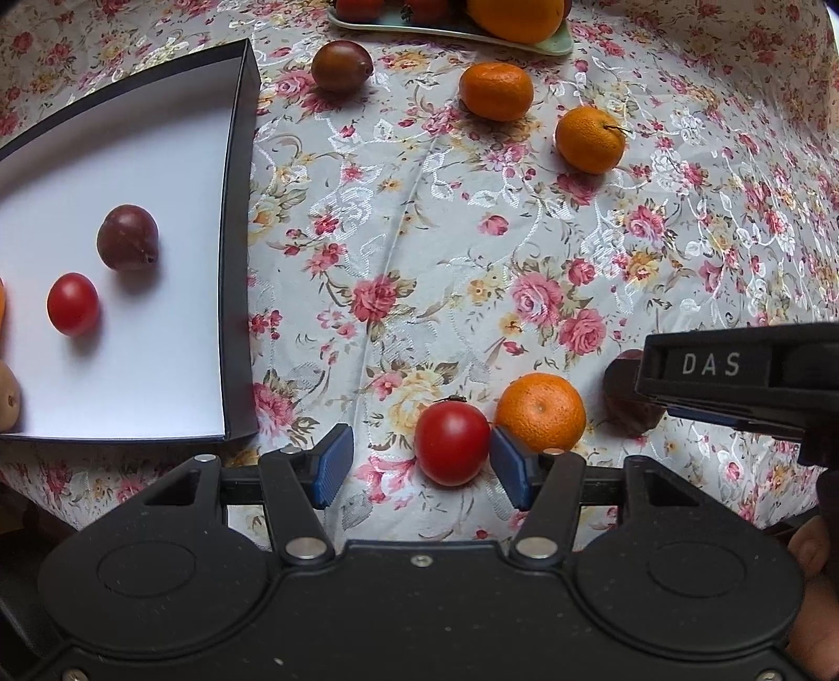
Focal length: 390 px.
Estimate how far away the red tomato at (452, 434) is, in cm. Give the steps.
Physical size ≈ 3.6 cm
Edge pixels: (446, 487), (456, 400)
Size in pixels = √((456 - 446)² + (487 - 400)²) = 88 px
Distance from the camera = focal length × physical size / size in pixels = 390 × 3.6 / 88 = 16.0 cm
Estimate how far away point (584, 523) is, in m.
0.168
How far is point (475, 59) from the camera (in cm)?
21.2
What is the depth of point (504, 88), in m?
0.175
